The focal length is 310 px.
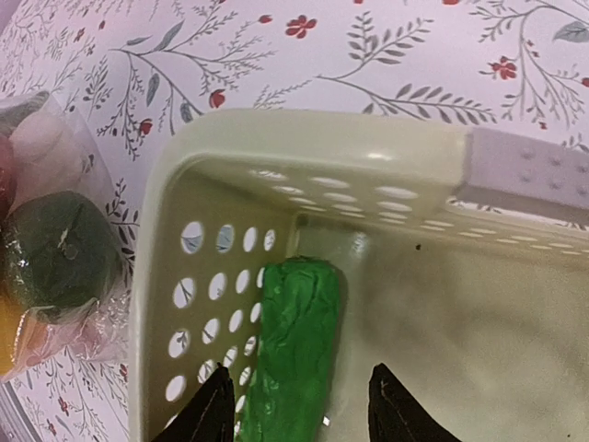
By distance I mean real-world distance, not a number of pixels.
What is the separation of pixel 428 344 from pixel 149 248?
11.4 centimetres

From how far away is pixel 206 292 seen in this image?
86 mm

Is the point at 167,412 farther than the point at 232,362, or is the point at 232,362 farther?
the point at 232,362

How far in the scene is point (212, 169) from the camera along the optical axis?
0.232 ft

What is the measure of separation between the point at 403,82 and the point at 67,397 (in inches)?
13.29

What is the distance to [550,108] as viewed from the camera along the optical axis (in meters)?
0.11

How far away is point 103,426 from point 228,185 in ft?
0.78

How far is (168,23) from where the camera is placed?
0.583 ft

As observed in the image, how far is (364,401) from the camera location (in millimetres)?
124

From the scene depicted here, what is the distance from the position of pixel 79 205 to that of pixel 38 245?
0.04 m

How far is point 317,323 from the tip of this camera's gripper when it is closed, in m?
0.02

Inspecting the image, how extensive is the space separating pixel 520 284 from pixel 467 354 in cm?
3.8

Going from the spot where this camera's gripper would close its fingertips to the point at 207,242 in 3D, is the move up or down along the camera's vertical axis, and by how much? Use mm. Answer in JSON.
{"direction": "up", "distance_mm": 46}

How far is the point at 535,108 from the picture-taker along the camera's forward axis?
0.364 feet

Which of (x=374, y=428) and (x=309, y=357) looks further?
(x=309, y=357)

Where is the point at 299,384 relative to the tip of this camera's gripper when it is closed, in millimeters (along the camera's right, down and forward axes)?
(0, 8, 10)

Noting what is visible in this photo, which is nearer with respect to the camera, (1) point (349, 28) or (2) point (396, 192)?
(2) point (396, 192)

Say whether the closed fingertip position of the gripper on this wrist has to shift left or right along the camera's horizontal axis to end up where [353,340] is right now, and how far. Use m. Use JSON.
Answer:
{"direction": "right", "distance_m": 0.024}

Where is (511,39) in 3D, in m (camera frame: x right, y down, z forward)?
(0.109, -0.091, 0.114)

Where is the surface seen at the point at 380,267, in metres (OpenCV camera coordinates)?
(0.035, 0.020, 0.127)

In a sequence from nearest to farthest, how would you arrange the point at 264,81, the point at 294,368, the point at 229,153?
the point at 229,153
the point at 294,368
the point at 264,81

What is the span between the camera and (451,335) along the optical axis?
0.380ft

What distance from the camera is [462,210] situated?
6.5cm

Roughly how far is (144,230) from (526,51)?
0.589 ft

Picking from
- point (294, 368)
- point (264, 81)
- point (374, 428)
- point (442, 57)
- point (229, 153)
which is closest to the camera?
point (229, 153)

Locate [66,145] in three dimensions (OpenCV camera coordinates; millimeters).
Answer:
(-145, -46, 157)

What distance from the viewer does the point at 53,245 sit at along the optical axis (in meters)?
0.12
